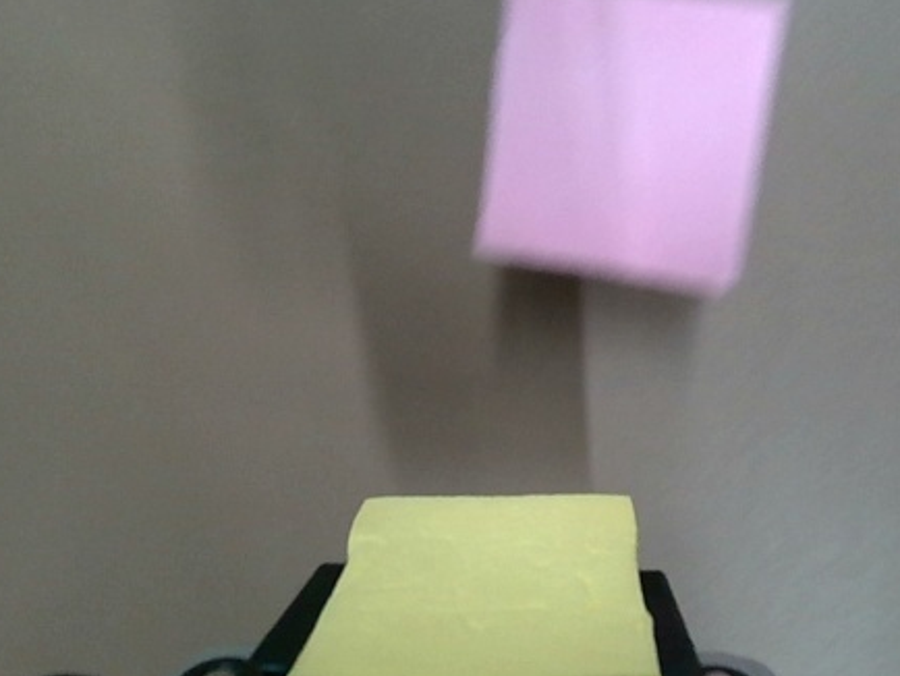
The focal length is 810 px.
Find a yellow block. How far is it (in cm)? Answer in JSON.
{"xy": [473, 674], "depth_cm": 12.2}
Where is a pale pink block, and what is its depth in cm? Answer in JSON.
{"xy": [633, 83], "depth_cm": 17.6}
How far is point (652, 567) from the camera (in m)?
0.252
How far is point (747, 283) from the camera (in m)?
0.236
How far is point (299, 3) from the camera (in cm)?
24.2
